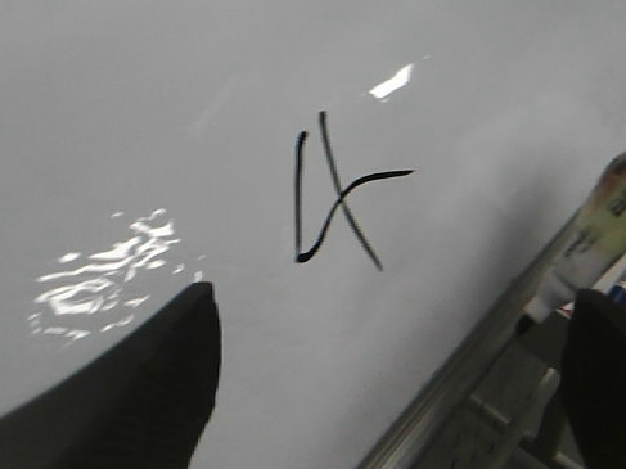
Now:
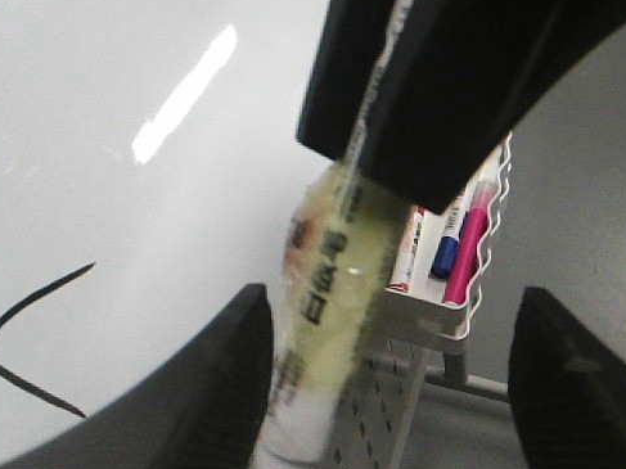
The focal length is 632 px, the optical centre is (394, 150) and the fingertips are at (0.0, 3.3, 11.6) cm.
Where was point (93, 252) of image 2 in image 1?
[419, 163]
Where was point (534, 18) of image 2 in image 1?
out of view
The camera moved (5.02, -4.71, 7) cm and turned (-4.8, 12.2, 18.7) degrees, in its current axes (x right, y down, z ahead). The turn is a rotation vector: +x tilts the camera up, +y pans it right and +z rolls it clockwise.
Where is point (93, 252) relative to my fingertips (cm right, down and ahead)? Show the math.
In image 1: (419, 163)
Lens distortion: small
Without the rotation = (419, 163) rotated by (4.8, -12.2, -18.7) degrees = (280, 124)
Shift in x = 280 - 93 = 187 px
Pixels from centre = 280 - 394 = -114 px
Depth = (focal length * move right - pixels from centre * move ahead) / shift = (632 * 5.02 - (-114) * 7) / 187 = (3172.64 - (-798)) / 187 = 3970.64 / 187 = 21.2 cm
Right of the camera = (x - centre x) * depth / focal length = (93 - 394) * 21.2 / 632 = -10.1 cm
Down from the camera = (y - centre y) * depth / focal length = (252 - 150) * 21.2 / 632 = 3.4 cm
From the fingertips = (right, down, depth) - fingertips = (-10.1, 3.4, 21.2) - (0.0, 3.3, 11.6) = (-10.1, 0.1, 9.6) cm
If I closed now, would that point be between the fingertips? no
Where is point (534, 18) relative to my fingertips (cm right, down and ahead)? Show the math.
In image 1: out of view, so can't triangulate
Estimated depth ≈ 12.0 cm
Right of the camera = (x - centre x) * depth / focal length = (534 - 394) * 12.0 / 632 = 2.7 cm
Down from the camera = (y - centre y) * depth / focal length = (18 - 150) * 12.0 / 632 = -2.5 cm
From the fingertips = (right, down, depth) - fingertips = (2.7, -2.5, 12.0) - (0.0, 3.3, 11.6) = (2.7, -5.8, 0.4) cm
If I closed now, would that point be between the fingertips? no
